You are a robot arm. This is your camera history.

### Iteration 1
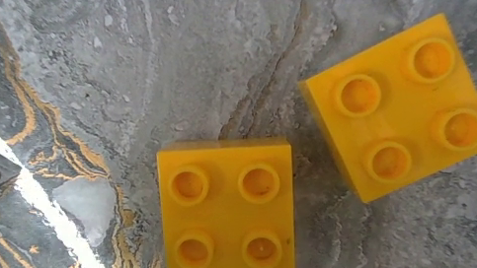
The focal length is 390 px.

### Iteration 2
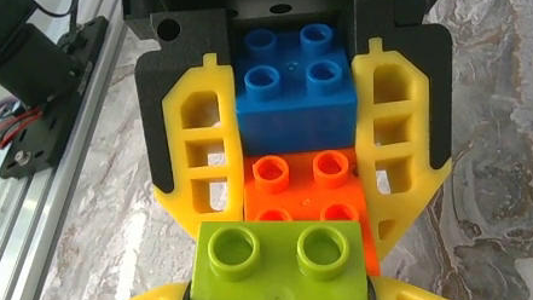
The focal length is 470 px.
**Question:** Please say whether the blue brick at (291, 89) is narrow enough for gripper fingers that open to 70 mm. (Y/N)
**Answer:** Y

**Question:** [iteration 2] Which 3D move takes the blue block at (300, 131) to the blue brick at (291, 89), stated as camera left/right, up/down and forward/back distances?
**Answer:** 2 mm to the left, 11 mm up, 2 mm back

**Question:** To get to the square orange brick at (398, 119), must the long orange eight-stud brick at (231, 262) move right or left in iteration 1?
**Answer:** Right

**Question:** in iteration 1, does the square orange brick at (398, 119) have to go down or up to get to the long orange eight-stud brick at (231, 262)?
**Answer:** Down

